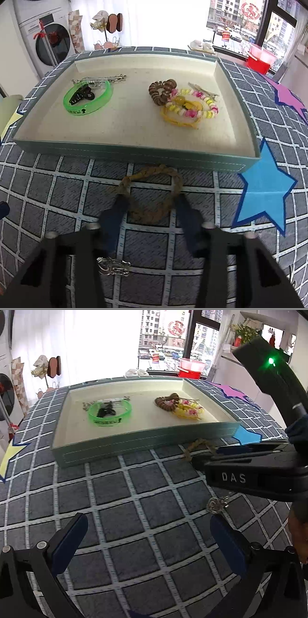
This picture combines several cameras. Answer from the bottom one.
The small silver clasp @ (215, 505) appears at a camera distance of one hundred forty-five millimetres.
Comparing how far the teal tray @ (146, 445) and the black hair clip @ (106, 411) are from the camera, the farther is the black hair clip.
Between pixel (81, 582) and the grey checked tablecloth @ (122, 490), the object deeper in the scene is the grey checked tablecloth @ (122, 490).
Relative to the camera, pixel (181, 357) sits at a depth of one thousand six hundred ninety-one millimetres.
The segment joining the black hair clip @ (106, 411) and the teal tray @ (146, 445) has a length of one hundred three millimetres.
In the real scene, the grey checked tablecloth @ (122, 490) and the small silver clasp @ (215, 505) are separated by one hundred one millimetres, point to point.
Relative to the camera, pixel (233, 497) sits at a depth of one hundred fifty-seven millimetres.
